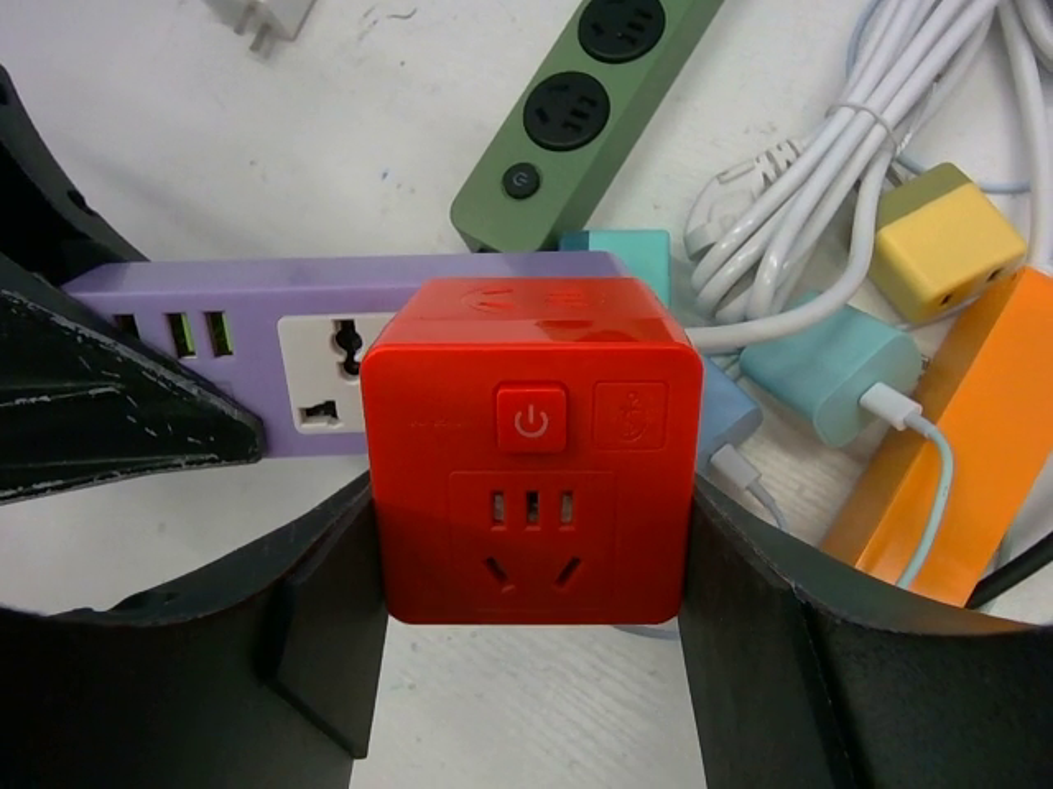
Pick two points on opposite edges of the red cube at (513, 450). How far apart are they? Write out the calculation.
Actual span ≈ 5.7 cm
Endpoints: (369, 450), (695, 450)
Span in the image = 695 - 369 = 326 px
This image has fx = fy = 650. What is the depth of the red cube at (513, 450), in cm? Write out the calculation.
Depth = focal length * actual span / span in the image = 650 * 5.7 / 326 = 11.4 cm
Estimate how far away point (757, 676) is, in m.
0.084
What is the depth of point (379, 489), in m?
0.116
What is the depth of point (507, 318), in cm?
12.4
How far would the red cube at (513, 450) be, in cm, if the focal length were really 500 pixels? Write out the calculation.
Depth = focal length * actual span / span in the image = 500 * 5.7 / 326 = 8.7 cm
